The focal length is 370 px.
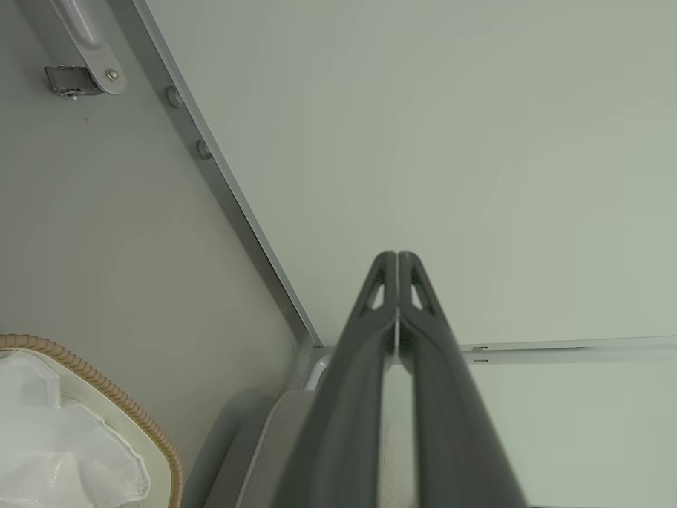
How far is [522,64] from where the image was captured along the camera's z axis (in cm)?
44.3

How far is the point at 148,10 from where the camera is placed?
0.533m

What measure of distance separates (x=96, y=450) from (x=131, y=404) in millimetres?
88

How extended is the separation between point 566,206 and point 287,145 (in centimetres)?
47.2

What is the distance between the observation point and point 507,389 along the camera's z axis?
862mm

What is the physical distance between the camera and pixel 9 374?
12.46 inches

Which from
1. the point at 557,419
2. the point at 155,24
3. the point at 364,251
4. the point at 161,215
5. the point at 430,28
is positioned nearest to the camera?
the point at 430,28

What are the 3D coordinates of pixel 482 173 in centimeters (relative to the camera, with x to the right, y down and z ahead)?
(23.1, -13.0, 55.5)

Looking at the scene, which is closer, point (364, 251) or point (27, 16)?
point (27, 16)

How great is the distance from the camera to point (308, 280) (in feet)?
2.635

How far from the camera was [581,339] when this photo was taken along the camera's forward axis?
72.4cm

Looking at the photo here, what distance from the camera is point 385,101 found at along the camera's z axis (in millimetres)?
526

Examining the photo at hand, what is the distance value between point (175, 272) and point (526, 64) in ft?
2.052

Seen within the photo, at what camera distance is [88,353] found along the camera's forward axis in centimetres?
50.5

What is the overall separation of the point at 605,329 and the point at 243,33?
2.814ft

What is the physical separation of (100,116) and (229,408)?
1.779 feet

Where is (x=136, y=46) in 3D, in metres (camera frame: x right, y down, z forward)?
(-0.326, -0.336, 0.605)

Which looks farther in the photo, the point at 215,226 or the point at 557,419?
the point at 557,419

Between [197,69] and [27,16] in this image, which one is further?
[197,69]

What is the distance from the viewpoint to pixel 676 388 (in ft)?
2.356

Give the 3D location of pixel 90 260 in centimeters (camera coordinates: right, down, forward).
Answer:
(-32.8, 0.8, 51.7)

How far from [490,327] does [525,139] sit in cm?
43.2

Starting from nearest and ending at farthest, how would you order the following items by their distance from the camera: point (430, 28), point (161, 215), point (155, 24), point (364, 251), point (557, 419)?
point (430, 28), point (155, 24), point (161, 215), point (364, 251), point (557, 419)
